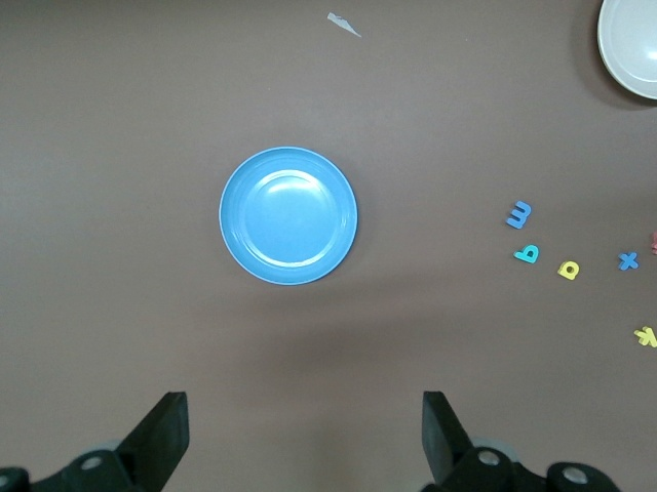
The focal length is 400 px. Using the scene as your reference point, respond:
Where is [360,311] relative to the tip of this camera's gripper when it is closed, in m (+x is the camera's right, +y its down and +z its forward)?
(0.055, 0.030, 0.442)

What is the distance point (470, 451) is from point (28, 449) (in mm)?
817

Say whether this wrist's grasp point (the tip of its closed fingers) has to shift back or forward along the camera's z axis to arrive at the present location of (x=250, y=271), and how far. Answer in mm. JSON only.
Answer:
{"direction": "forward", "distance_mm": 416}

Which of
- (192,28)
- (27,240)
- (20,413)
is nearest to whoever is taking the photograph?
(192,28)

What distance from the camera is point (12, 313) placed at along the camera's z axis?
0.623m

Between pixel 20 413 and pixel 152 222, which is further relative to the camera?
pixel 20 413

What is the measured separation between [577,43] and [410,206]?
1.043 ft

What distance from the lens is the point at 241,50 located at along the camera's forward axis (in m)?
0.558

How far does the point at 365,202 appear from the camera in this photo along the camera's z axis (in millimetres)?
584

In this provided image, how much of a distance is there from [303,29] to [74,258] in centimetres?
48.4

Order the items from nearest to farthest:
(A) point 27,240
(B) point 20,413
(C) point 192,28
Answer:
(C) point 192,28
(A) point 27,240
(B) point 20,413

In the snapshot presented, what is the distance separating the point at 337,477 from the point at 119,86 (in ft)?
2.262

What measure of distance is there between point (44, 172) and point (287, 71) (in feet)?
1.292

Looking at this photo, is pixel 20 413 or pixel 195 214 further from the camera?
pixel 20 413

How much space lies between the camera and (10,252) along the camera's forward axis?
0.609 m

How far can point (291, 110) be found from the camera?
56.8 centimetres

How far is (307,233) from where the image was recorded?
588 mm

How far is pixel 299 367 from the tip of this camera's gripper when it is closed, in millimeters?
474

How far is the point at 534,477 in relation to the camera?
0.103 metres

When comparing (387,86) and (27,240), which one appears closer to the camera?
(387,86)

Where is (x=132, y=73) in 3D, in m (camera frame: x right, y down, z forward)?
(-0.285, -0.255, 0.566)

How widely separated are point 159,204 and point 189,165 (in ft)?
0.244

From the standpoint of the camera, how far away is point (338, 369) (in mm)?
619

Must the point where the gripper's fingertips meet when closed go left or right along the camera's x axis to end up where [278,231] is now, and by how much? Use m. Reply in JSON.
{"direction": "left", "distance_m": 0.068}

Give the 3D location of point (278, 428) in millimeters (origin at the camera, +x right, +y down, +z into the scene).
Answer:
(-85, 287, 636)

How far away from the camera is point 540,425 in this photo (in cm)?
62.3

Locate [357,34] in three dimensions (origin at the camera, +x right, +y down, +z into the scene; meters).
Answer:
(0.036, -0.302, 0.551)
